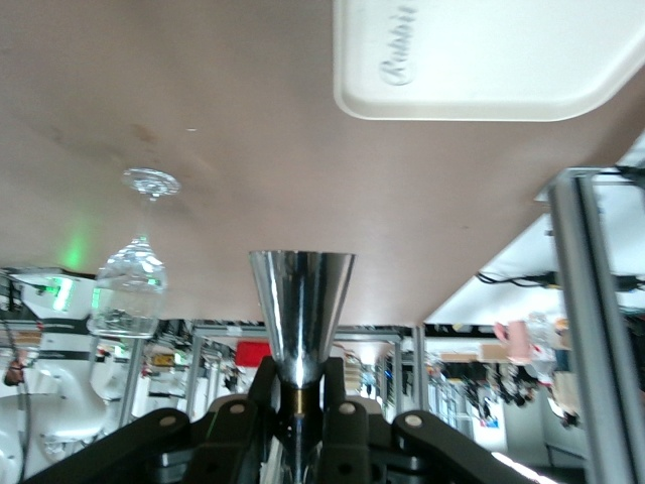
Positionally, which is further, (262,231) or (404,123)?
(262,231)

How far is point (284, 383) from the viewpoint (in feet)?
0.433

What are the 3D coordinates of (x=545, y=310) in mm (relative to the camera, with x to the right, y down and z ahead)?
(726, 210, 1279)

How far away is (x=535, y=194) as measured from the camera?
49.8 centimetres

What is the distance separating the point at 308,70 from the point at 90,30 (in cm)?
16.3

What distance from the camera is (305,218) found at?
0.602 metres

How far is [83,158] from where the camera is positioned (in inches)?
17.89

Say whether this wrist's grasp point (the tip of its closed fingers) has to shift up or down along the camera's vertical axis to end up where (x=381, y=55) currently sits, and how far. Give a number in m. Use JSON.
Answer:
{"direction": "up", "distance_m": 0.206}

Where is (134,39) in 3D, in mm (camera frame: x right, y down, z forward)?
(-144, -155, 291)

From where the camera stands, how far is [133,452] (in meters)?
0.097

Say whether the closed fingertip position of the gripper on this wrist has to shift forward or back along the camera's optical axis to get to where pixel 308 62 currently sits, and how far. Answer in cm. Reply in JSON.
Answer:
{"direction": "forward", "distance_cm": 14.2}

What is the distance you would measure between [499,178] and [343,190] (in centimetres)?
19.0

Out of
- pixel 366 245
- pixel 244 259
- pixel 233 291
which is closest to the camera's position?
pixel 366 245

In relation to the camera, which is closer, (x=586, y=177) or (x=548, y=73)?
(x=548, y=73)

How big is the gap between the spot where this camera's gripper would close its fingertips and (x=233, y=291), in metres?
0.987

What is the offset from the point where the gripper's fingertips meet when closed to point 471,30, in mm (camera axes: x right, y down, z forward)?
(112, -213, 106)

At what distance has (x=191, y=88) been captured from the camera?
338 mm

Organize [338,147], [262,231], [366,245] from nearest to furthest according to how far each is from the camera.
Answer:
[338,147] → [262,231] → [366,245]

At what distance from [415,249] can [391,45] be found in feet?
1.557

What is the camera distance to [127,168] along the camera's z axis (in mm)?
474

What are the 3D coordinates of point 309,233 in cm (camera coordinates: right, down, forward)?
(-2.7, -2.2, 66.4)

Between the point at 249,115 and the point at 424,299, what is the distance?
0.888 metres

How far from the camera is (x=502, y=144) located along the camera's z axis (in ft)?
1.306

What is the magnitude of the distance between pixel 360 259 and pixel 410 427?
0.686 metres

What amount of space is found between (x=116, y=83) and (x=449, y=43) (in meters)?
0.276

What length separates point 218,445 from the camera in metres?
0.094

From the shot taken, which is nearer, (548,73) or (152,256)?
(548,73)
